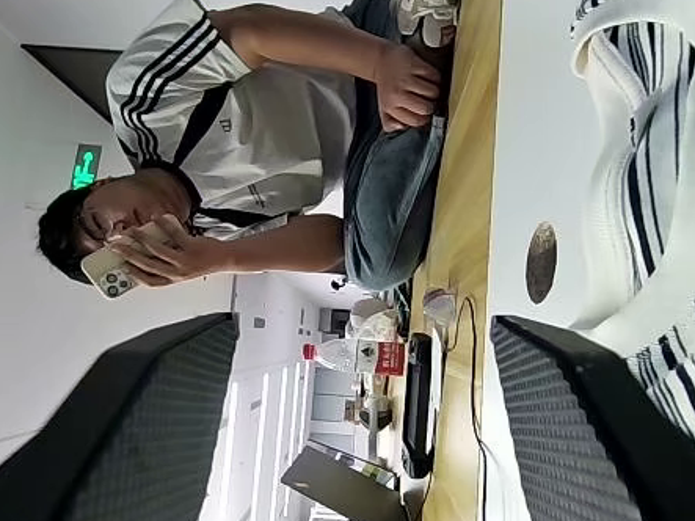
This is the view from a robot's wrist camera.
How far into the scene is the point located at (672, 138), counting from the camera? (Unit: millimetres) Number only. 153
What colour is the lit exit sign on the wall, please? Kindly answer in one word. Green
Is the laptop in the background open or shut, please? Open
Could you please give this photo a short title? Man seated in an office
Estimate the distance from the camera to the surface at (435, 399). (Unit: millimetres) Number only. 625
